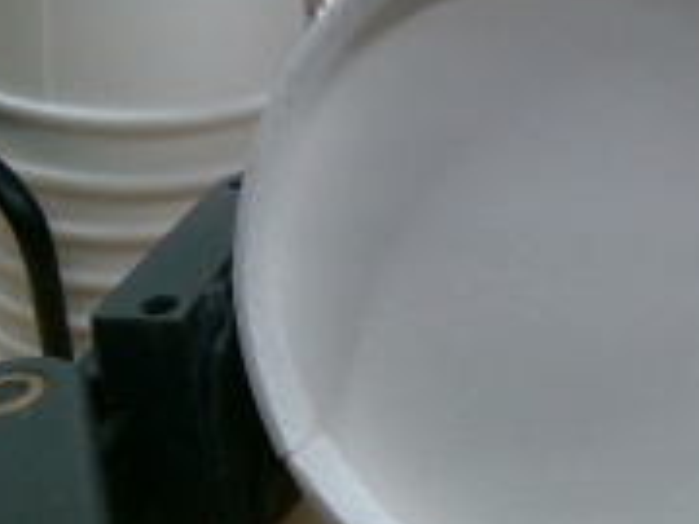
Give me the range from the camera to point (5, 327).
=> approximately 9.1 in
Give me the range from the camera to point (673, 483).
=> approximately 3.1 in
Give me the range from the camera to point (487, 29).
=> approximately 3.0 in
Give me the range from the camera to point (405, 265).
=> approximately 3.2 in
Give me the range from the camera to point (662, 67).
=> approximately 2.9 in
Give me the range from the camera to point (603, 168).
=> approximately 3.0 in
